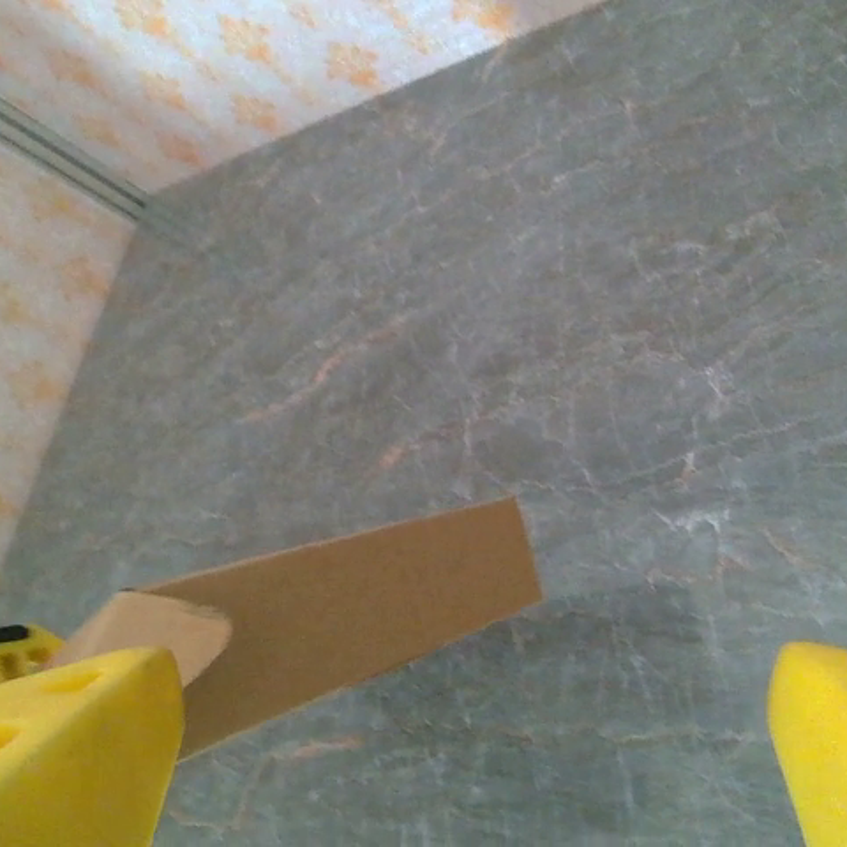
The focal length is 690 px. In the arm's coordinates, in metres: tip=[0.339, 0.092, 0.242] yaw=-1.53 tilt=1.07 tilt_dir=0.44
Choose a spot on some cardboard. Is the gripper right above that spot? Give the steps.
Cardboard: at (306, 622)
Going straight down, the gripper lands at: (823, 743)
Gap right in the picture ~ -0.095 m
Gap up in the picture ~ 0.027 m
Picture right, in the arm's axes = (cos(yaw), sin(yaw)) = (cos(-1.53), sin(-1.53)) = (0.041, -0.999)
Picture up, in the arm's axes = (-sin(yaw), cos(yaw)) = (0.999, 0.041)
Move = gap right * picture right + gap up * picture up = -0.095 * (0.041, -0.999) + 0.027 * (0.999, 0.041) = (0.023, 0.096) m
New position = tip + move = (0.339, 0.092) + (0.023, 0.096) = (0.362, 0.188) m
Length of the move = sqrt(0.023**2 + 0.096**2) = 0.099 m
Lined up (within 0.02 m)? 0.099 >= 0.02, so no
